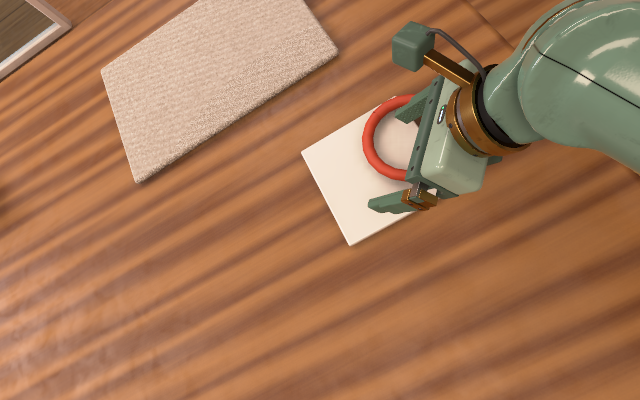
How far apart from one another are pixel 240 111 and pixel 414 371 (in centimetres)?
44.2

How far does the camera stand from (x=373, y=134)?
1.528ft

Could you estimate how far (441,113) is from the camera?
0.953ft

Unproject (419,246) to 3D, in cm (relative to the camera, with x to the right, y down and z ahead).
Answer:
(12.6, 5.9, 42.8)

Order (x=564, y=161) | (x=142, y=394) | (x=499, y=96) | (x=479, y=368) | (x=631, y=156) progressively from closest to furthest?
(x=631, y=156)
(x=499, y=96)
(x=479, y=368)
(x=564, y=161)
(x=142, y=394)

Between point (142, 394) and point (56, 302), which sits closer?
point (142, 394)

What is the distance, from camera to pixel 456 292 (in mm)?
403

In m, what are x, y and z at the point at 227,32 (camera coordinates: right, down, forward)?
(-0.163, -0.295, 0.597)

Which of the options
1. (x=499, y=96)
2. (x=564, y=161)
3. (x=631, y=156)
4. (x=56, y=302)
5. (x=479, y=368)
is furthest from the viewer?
(x=56, y=302)

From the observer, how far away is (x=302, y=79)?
0.542 metres

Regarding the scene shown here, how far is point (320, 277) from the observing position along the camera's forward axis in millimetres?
452

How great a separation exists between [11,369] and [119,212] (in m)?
0.303

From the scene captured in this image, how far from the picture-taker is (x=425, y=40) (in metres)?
0.241

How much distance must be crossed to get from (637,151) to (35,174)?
2.828 feet

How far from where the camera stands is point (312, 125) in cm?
51.6

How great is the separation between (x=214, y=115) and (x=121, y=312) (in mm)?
341

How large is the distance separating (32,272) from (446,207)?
69.3 cm

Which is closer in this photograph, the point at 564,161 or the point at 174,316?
the point at 564,161

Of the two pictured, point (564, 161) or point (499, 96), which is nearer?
point (499, 96)

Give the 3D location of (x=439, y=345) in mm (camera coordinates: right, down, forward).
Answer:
(139, 169, 394)

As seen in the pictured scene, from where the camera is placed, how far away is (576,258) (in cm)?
37.9

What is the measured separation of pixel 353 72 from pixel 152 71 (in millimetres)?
376

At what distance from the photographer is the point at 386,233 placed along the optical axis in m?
0.443
